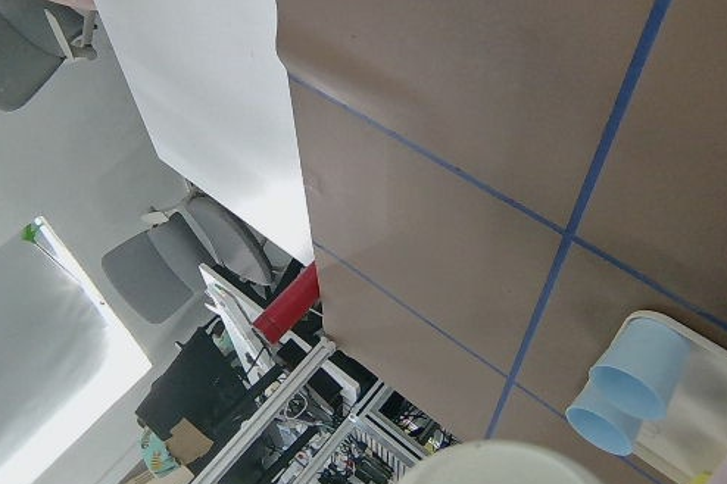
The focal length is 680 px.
The estimate for the length of the blue cup @ <636, 374> is 4 inches.
